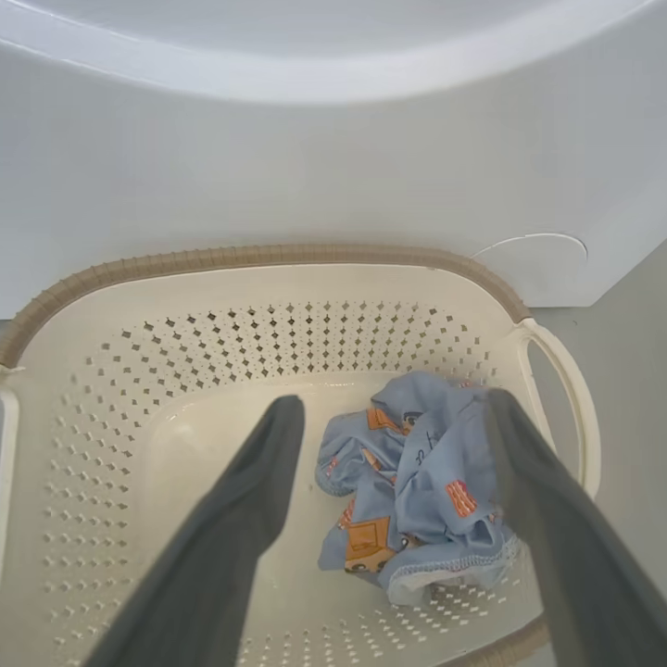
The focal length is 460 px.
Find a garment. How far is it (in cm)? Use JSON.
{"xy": [417, 483], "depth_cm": 26.8}
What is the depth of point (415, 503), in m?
0.272
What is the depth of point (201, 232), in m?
0.277
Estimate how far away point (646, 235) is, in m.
0.358
